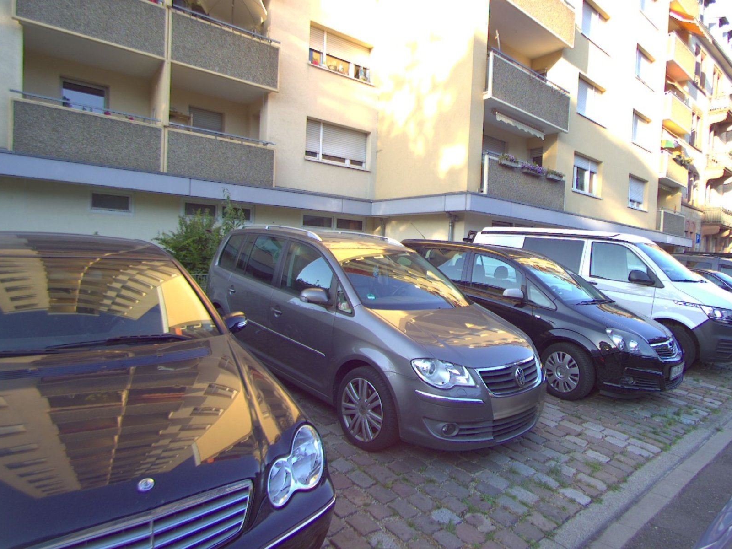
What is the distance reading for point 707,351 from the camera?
6111 millimetres

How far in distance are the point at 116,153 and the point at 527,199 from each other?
11.0 metres

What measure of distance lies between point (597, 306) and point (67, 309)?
17.5ft

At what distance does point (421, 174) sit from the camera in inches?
540

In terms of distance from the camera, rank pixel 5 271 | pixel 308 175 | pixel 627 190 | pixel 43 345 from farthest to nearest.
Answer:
pixel 627 190 > pixel 308 175 > pixel 43 345 > pixel 5 271

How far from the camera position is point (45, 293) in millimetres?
3900

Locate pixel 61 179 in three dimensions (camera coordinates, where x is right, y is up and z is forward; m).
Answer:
(-6.41, 1.92, 9.82)

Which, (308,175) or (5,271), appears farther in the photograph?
(308,175)

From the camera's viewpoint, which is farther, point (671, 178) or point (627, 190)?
point (671, 178)

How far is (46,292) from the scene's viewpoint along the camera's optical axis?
153 inches

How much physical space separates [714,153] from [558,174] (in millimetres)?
21334

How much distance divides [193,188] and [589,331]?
31.7ft

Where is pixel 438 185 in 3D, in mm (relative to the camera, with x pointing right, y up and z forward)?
(2138, 2484, 13171)

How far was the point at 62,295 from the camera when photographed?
157 inches

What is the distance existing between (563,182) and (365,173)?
21.9 feet

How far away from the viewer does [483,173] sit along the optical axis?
12778 mm

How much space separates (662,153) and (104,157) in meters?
23.4

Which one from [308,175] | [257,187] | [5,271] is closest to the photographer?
[5,271]

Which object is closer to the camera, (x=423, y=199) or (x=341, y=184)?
(x=423, y=199)

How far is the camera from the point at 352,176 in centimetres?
1483

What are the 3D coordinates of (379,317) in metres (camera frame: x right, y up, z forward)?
(0.11, -0.32, 3.53)

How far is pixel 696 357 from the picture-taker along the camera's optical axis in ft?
23.1

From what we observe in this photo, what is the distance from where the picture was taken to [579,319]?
495 centimetres
